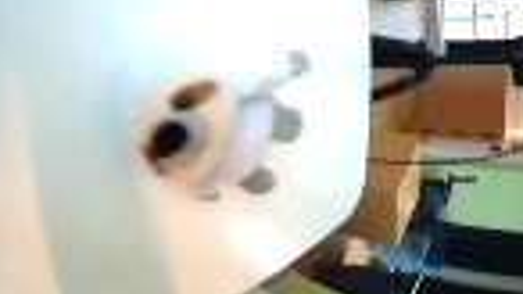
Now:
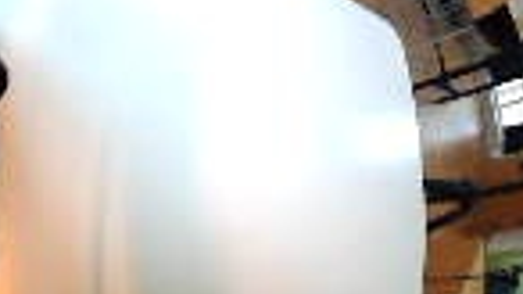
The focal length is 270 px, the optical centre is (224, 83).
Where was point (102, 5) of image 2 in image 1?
out of view
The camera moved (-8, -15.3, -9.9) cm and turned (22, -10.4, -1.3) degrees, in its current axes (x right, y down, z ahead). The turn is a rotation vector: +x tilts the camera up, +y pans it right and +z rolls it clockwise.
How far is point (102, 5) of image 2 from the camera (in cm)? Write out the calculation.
In image 1: out of view, so can't triangulate
Estimated depth: about 25.5 cm
